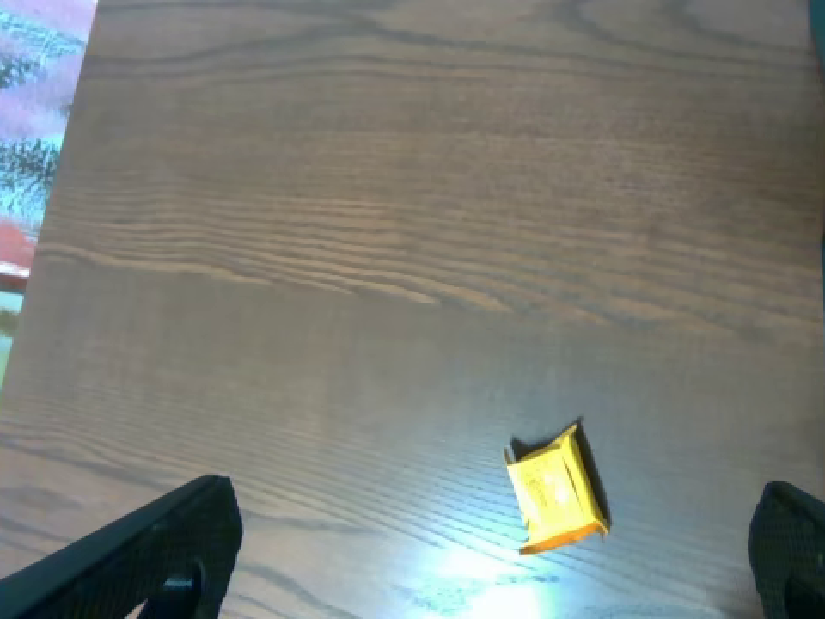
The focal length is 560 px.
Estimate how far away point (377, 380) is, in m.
0.447
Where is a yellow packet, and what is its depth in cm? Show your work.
Location: (561, 509)
Edges: (541, 449), (565, 544)
Apparent size = sqrt((565 - 541)**2 + (544 - 449)**2) = 98 px
True size ~ 6.4 cm
Depth = focal length * true size / apparent size = 560 * 6.4 / 98 = 36.6 cm
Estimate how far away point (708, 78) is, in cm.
41.2
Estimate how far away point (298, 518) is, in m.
0.448
